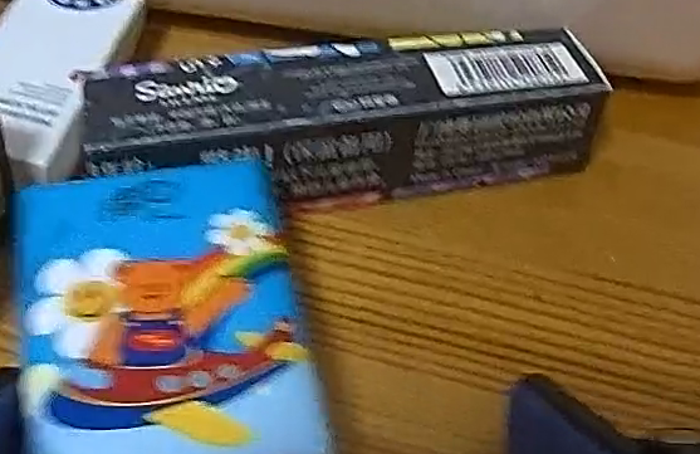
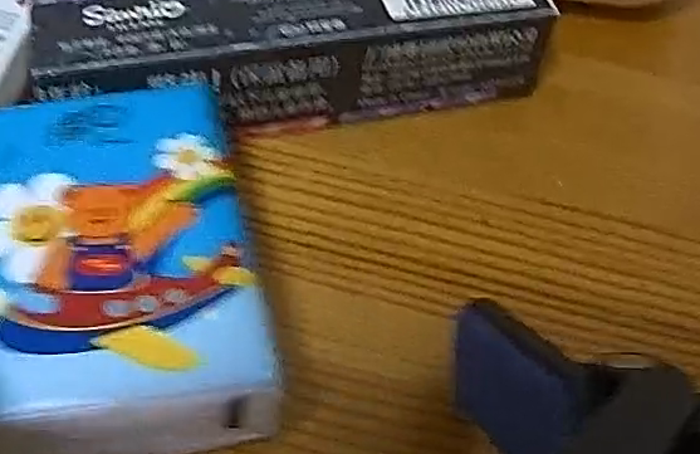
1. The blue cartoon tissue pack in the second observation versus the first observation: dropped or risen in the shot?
risen
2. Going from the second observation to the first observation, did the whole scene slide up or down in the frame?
down
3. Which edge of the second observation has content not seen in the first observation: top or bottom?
bottom
